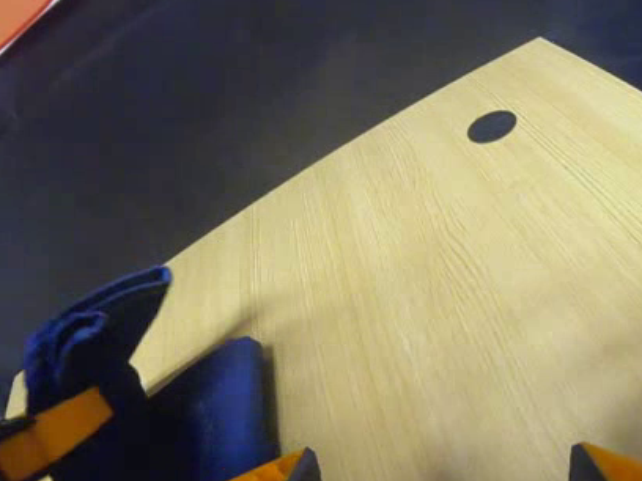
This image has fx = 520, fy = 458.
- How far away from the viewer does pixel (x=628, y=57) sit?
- 48.9 centimeters
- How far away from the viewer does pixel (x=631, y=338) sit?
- 26.3 centimeters
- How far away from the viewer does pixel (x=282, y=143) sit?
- 61.2 centimeters
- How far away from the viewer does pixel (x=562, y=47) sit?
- 55.1 centimeters
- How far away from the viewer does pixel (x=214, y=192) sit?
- 64.8 centimeters
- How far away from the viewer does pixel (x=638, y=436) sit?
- 21.8 centimeters
